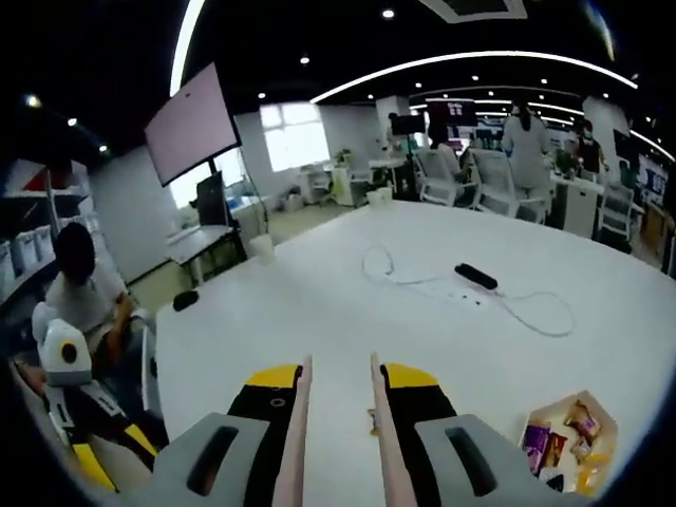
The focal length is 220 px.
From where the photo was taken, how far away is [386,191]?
1.050 metres

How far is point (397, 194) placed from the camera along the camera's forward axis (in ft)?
11.906

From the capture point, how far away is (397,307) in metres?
0.429

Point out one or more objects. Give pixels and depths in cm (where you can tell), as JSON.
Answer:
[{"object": "looping white cable", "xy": [387, 264]}, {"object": "container", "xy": [564, 428]}, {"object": "person", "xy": [78, 296]}, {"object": "black power strip", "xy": [475, 276], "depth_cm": 43.4}]

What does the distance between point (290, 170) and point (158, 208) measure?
3024 mm

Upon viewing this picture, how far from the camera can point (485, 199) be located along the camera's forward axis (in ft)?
4.936

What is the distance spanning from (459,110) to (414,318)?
8.923ft

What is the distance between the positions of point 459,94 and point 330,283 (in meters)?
6.317

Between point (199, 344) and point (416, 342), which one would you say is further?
point (199, 344)

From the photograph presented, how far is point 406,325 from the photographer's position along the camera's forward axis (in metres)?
0.382

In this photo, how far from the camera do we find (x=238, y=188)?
164.10 inches

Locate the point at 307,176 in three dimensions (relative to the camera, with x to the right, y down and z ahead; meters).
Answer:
(-0.725, -1.835, 4.549)

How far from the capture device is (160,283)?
2762 mm

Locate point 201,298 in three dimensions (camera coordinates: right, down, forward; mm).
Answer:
(-442, 115, 601)

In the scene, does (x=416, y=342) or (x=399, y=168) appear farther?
(x=399, y=168)

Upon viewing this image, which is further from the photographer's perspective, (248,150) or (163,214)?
(248,150)

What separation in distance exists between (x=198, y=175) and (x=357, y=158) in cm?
303.2

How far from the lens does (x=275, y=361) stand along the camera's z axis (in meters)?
0.355
